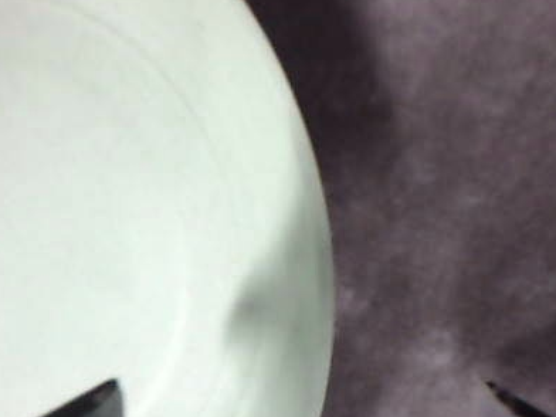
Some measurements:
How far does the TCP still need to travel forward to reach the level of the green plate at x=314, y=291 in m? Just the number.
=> 0.014
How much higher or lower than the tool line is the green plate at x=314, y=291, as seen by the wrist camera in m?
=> 0.018 up
